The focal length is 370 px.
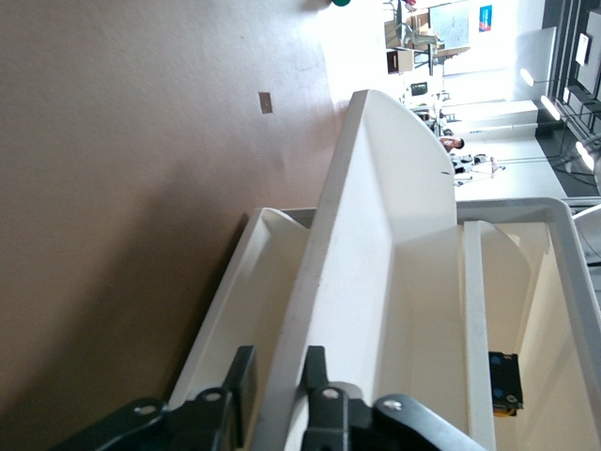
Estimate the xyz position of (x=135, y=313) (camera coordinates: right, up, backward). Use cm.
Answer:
(-11.3, -5.6, -24.3)

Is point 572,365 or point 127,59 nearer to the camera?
point 127,59

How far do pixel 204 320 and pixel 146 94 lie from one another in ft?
0.605

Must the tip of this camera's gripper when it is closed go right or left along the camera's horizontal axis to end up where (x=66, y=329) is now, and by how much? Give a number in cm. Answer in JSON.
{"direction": "left", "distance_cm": 12.0}

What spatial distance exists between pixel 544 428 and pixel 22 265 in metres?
0.459

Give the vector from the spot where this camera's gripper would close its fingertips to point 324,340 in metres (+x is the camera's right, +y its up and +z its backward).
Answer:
(0.022, 0.001, -0.037)

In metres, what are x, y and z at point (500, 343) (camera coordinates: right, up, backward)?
(0.252, -0.145, -0.460)

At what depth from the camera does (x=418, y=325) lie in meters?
0.371

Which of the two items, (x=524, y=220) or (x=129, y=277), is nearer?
(x=129, y=277)

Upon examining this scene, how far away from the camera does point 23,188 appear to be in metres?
0.179

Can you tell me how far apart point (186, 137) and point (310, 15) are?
0.406m

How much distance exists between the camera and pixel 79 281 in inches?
8.12

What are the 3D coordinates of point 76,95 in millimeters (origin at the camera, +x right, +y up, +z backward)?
(-130, 77, -206)

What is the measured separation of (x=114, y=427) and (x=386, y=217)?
0.861ft

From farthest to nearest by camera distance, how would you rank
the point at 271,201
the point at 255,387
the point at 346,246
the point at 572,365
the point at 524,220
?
the point at 271,201 > the point at 524,220 > the point at 572,365 > the point at 346,246 > the point at 255,387

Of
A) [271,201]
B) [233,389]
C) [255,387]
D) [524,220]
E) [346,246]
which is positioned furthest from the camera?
[271,201]

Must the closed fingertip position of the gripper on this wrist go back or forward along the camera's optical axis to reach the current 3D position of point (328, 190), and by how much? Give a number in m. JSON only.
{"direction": "forward", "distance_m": 0.030}

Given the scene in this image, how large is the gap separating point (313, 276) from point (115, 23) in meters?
0.209

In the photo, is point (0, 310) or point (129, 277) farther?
point (129, 277)

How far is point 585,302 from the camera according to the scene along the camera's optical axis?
25.7 centimetres

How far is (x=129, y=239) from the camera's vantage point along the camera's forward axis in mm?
239

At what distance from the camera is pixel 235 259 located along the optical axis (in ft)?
1.099

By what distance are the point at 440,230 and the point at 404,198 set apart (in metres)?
0.047

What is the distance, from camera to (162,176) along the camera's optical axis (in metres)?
0.269

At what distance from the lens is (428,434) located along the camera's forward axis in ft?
0.313

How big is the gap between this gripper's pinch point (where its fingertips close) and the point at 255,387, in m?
0.015

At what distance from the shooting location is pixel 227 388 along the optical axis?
12.4cm
